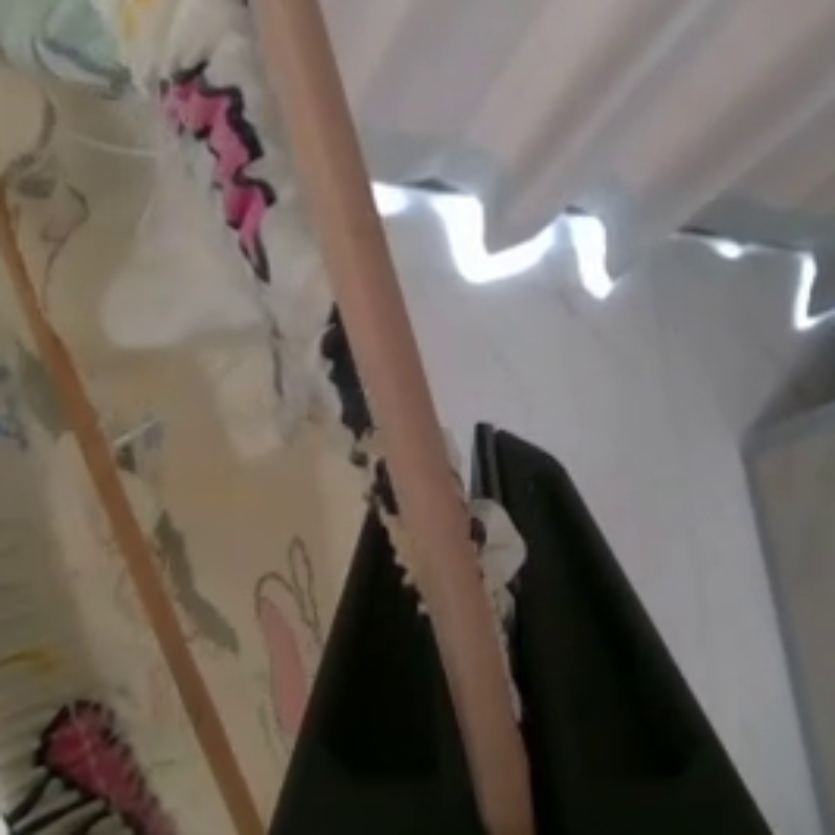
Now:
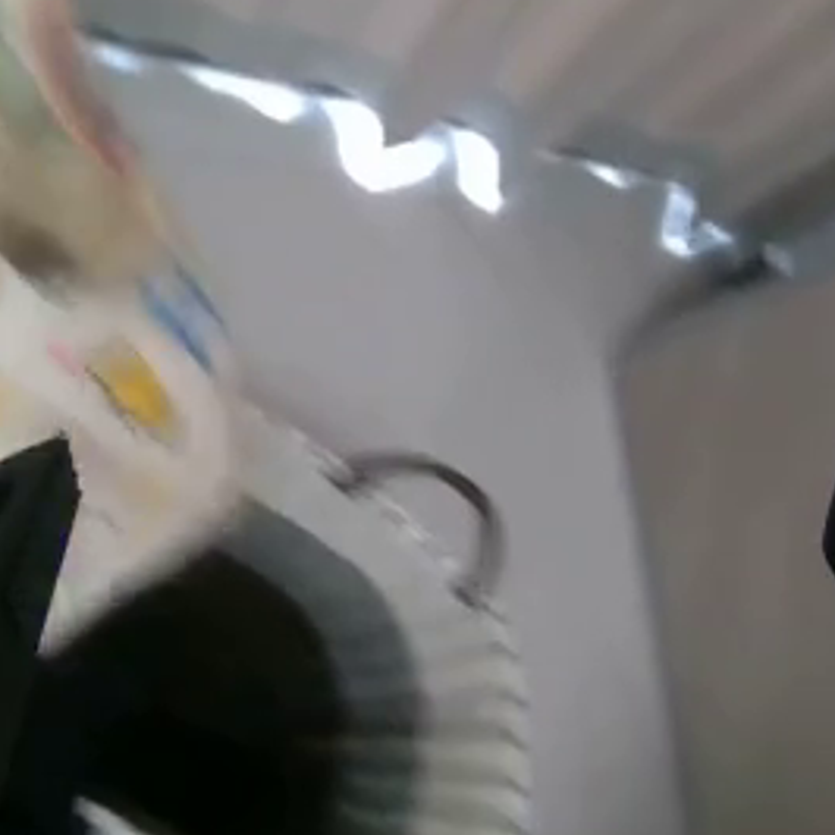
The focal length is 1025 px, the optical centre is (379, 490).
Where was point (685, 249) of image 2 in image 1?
[817, 322]
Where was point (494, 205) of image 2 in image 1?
[605, 289]
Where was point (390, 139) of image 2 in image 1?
[500, 233]
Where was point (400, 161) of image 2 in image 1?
[512, 253]
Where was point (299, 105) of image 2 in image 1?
[405, 201]
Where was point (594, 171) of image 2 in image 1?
[716, 245]
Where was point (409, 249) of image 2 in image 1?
[527, 347]
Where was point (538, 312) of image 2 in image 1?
[665, 404]
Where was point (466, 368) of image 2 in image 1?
[593, 472]
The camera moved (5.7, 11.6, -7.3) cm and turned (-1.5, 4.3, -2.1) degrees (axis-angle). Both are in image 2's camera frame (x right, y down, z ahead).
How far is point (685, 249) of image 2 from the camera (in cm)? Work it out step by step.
In image 1: (817, 322)
Lens distortion: small
Without the rotation = (817, 322) rotated by (1.5, -4.3, 2.1) degrees = (737, 314)
Disparity in y = 314 - 249 = 65 px
Pixels from centre = 314 - 490 = -176 px
Depth = (focal length * move down - pixels from centre * move ahead) / disparity = (1025 * 11.6 - (-176) * (-7.3)) / 65 = (11890 - 1284.8) / 65 = 10605.2 / 65 = 163.2 cm
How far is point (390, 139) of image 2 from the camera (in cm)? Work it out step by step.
In image 1: (500, 233)
Lens distortion: small
Without the rotation = (500, 233) rotated by (1.5, -4.3, 2.1) degrees = (433, 209)
Disparity in y = 209 - 139 = 70 px
Pixels from centre = 209 - 490 = -281 px
Depth = (focal length * move down - pixels from centre * move ahead) / disparity = (1025 * 11.6 - (-281) * (-7.3)) / 70 = (11890 - 2051.3) / 70 = 9838.7 / 70 = 140.6 cm
